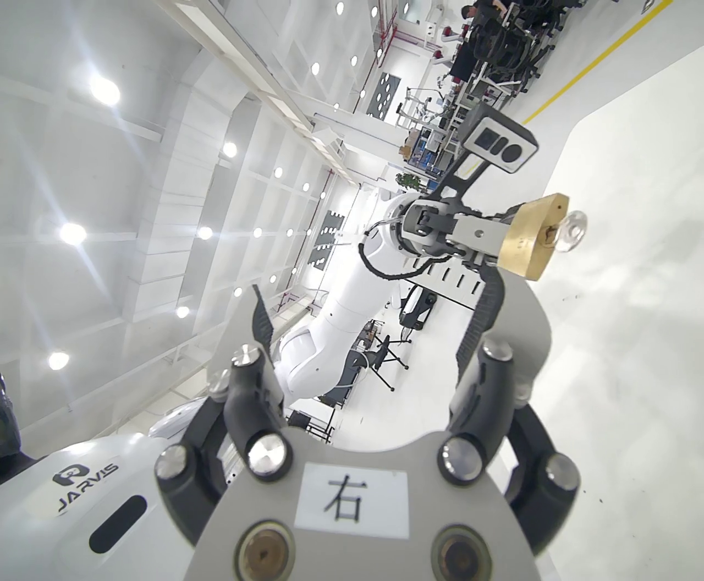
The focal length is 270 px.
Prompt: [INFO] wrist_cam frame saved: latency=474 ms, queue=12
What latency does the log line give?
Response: The log line gives a latency of 474 ms.

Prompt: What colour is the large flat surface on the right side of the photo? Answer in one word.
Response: White

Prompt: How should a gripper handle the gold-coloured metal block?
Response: Grip it firmly by its flat sides and avoid pressing on the clear rounded part that sticks out of it.

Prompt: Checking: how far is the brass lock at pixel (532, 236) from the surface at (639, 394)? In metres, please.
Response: 0.22 meters

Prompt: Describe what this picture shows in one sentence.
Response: A view past a two-fingered gripper shows a white robot arm holding a gold-coloured block in a large, bright indoor space with many ceiling lights.

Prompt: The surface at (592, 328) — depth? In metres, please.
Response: 0.30 meters

